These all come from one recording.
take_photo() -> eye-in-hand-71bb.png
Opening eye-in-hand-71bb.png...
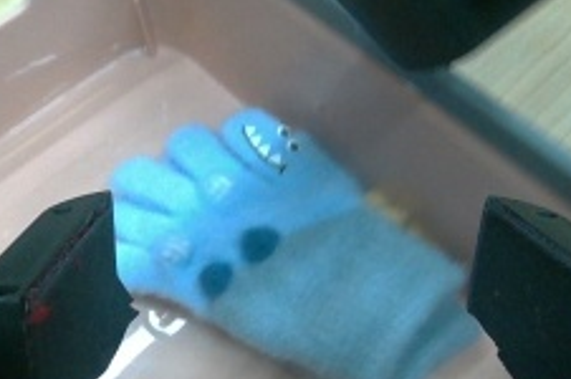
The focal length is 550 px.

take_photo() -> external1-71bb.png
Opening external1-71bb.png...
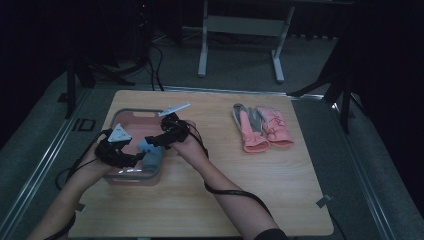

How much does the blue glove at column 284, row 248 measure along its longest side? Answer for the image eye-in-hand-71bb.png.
About 138 millimeters.

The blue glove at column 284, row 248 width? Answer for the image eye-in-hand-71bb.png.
71 millimeters or so.

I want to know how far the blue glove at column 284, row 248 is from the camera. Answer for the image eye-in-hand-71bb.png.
About 186 millimeters.

